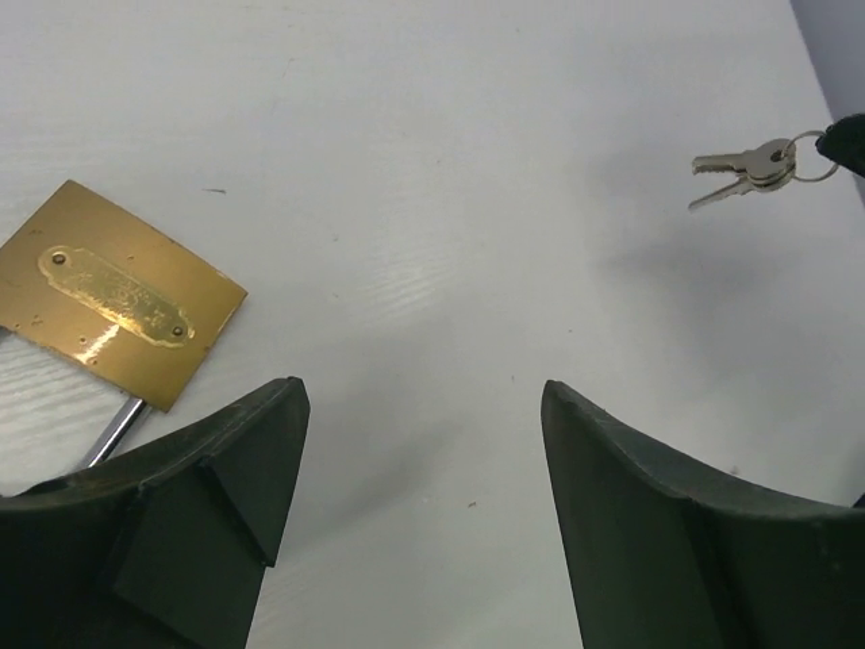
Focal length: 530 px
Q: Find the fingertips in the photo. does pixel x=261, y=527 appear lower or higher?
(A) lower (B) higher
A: (A) lower
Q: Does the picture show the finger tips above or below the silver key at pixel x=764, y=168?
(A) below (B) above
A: (A) below
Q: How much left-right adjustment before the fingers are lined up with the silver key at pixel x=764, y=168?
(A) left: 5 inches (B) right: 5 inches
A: (B) right: 5 inches
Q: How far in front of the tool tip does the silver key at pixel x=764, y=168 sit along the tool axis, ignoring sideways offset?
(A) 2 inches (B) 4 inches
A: (B) 4 inches
